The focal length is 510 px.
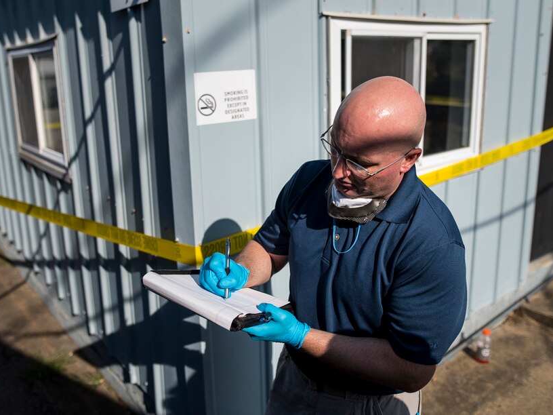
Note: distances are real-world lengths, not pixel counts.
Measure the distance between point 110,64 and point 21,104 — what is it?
256 cm

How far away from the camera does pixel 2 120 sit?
220 inches

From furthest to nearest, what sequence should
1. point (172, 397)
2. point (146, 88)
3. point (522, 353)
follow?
point (522, 353)
point (172, 397)
point (146, 88)

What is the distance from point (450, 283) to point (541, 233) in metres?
4.35

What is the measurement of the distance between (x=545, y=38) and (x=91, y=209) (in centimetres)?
396

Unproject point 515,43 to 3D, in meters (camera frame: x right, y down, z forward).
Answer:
(1.88, -1.29, 4.18)

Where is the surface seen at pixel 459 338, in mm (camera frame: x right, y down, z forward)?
(1535, 1101, 4439)

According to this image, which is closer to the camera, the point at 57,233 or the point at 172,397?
the point at 172,397

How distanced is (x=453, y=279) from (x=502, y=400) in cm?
274

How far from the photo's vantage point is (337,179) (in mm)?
1779

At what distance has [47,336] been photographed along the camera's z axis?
187 inches

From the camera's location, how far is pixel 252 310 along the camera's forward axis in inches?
70.6

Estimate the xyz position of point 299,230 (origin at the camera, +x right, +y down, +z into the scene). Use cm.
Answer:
(9, 9, 195)

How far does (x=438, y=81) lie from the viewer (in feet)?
12.6

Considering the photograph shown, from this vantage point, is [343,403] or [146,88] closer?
[343,403]

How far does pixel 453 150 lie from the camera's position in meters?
4.03

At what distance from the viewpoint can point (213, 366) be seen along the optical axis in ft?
9.19

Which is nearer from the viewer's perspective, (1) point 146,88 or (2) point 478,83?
(1) point 146,88

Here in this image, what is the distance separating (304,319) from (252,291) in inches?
9.2

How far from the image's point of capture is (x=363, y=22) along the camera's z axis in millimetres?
3079

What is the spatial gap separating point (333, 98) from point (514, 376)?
8.95ft

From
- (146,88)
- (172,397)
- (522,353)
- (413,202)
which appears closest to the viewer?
(413,202)

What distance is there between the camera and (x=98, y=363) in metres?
4.27
